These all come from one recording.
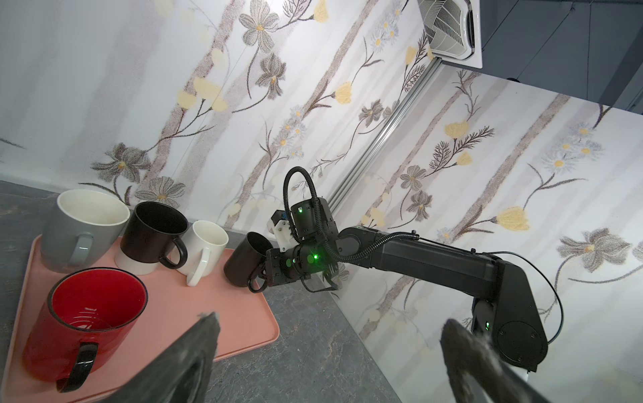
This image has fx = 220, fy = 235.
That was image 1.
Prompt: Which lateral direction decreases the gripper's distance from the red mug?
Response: Left

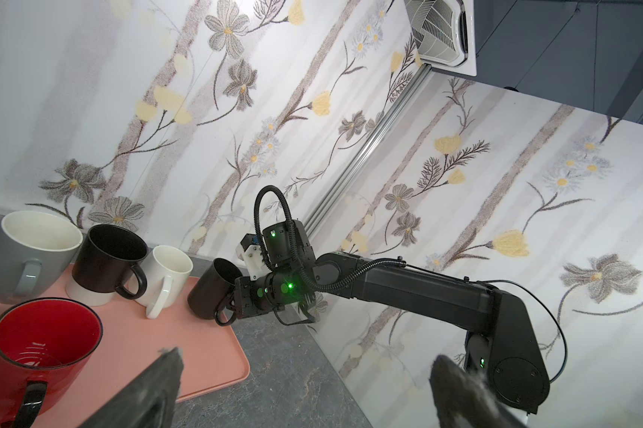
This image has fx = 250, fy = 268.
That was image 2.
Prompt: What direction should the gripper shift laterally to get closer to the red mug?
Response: Left

